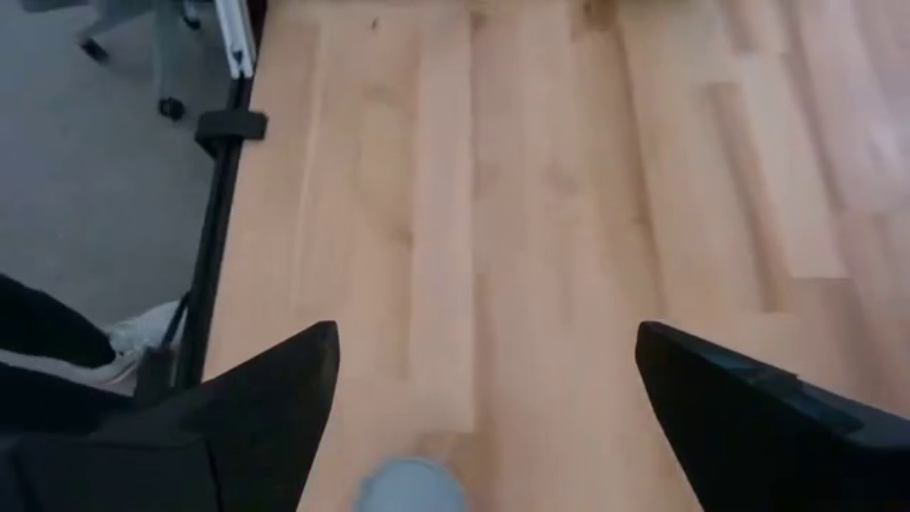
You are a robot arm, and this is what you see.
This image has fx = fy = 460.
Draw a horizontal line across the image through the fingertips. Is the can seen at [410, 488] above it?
no
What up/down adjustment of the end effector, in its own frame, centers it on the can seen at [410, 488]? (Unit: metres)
0.151 m down
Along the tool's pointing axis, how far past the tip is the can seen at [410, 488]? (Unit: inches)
3.8 in
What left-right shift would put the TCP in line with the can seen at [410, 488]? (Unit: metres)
0.034 m to the left
